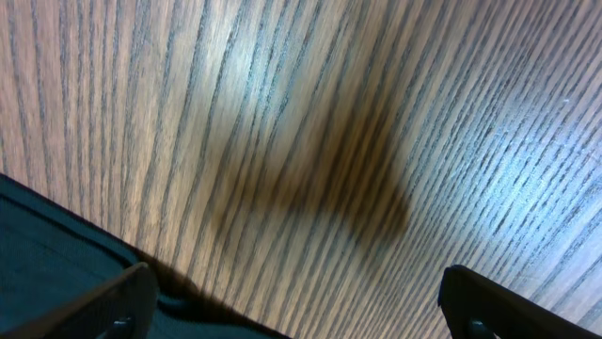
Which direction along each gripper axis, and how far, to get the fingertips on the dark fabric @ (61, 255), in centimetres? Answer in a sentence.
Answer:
The fingertips will meet the dark fabric @ (61, 255) after a gripper-frame move of 11.6 centimetres to the left, 2.9 centimetres down and 4.4 centimetres forward.
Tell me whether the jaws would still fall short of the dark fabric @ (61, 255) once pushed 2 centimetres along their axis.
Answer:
Yes
